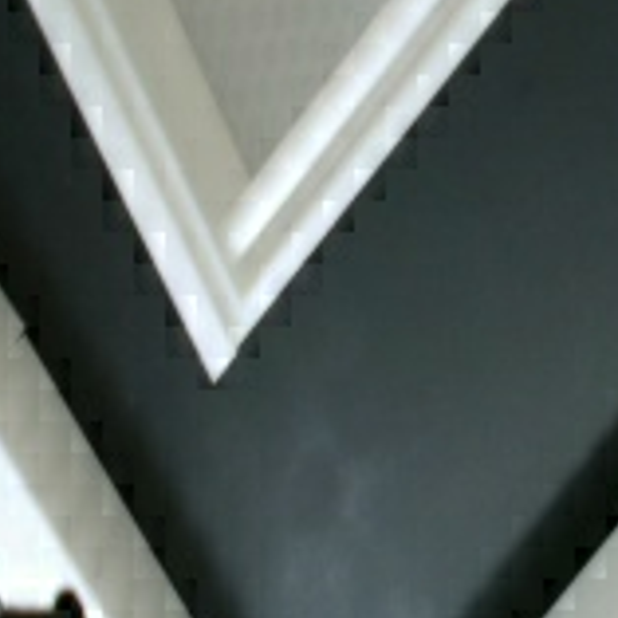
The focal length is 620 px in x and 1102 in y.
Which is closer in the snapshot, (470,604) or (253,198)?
(253,198)

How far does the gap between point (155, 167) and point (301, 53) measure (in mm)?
64

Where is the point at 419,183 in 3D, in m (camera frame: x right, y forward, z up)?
(0.033, 0.186, 0.022)

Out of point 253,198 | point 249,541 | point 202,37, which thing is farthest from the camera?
point 249,541

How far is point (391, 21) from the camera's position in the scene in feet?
0.421

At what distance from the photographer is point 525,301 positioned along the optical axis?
191mm

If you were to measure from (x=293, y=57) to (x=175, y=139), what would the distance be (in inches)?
2.17

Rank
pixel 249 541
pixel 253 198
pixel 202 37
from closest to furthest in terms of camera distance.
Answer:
pixel 253 198, pixel 202 37, pixel 249 541

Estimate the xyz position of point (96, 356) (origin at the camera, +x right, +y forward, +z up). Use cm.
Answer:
(-6.5, 19.8, -0.8)

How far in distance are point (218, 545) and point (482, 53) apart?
121 mm

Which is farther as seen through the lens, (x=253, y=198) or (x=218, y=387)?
(x=218, y=387)

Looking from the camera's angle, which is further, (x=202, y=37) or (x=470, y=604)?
(x=470, y=604)

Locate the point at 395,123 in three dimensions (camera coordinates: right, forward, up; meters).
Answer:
(0.018, 0.126, 0.021)

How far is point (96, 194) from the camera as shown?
190 mm

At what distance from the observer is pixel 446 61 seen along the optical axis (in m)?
0.124

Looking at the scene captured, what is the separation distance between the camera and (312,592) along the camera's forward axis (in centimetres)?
20.8

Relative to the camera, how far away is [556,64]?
0.179 m

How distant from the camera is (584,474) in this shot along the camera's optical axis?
199 millimetres

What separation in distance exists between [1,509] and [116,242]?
51mm

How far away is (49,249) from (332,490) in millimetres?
96

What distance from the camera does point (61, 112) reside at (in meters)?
0.187

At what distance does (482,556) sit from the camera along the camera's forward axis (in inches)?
8.06

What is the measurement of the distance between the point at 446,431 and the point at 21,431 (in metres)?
0.125
